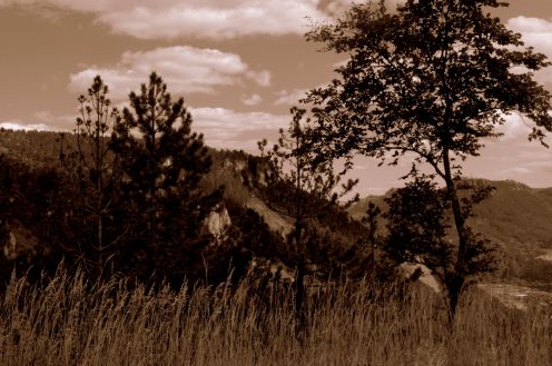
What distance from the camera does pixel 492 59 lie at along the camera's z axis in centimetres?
1300

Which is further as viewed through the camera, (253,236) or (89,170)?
(253,236)

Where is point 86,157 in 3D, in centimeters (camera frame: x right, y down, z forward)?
(-448, -59, 1132)

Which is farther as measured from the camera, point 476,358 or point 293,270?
point 293,270

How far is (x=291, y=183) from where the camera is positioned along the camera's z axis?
59.1 ft

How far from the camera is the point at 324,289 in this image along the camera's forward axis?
271 inches

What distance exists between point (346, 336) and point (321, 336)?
0.26m

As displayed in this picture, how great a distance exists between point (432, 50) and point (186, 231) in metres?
11.7

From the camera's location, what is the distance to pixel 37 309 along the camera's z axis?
4.84 m

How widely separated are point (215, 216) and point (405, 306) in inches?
1532

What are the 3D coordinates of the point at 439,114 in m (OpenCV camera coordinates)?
(4.31, -1.86, 13.72)

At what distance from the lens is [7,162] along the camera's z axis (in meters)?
33.1

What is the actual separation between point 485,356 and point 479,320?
1.09 metres

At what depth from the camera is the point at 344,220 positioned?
61.9ft

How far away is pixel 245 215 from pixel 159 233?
11.4 ft

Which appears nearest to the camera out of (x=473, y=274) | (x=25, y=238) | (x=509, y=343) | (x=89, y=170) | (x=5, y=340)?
(x=5, y=340)

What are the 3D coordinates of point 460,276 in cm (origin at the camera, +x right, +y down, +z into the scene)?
(458, 233, 1325)

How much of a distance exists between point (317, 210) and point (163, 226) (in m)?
6.23

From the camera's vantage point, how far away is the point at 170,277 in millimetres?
15478

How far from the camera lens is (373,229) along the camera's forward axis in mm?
18185

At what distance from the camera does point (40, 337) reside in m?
4.14

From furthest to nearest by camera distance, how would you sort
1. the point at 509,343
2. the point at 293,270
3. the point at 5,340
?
the point at 293,270
the point at 509,343
the point at 5,340

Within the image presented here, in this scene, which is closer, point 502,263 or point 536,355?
point 536,355
